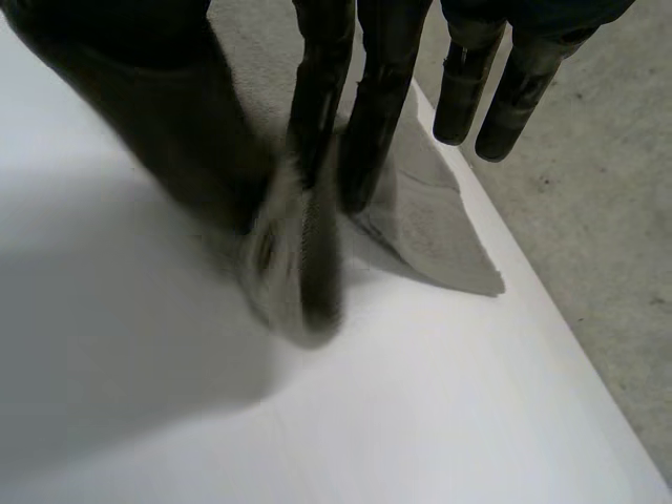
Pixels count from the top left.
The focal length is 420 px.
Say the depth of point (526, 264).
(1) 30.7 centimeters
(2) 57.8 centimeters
(2) 57.8 centimeters
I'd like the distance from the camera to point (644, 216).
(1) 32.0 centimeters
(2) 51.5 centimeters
(2) 51.5 centimeters
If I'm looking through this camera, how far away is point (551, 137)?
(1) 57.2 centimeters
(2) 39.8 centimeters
(1) 57.2 centimeters
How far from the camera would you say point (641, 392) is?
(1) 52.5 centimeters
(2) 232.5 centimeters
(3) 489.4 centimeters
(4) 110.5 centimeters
(1) 52.5 centimeters
